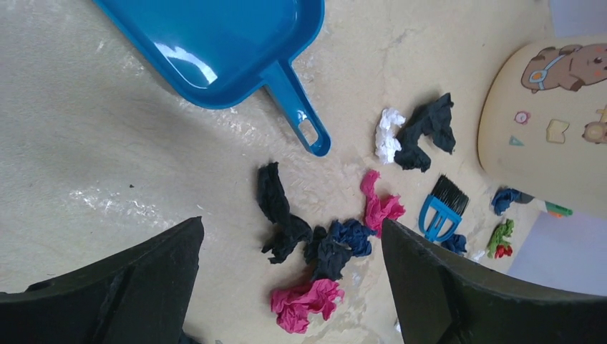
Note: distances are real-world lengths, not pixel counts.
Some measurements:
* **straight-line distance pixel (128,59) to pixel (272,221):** 0.148 m.
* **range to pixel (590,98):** 0.315 m.
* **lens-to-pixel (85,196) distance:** 0.179 m.
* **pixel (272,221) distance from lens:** 0.251 m.
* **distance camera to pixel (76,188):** 0.175 m.
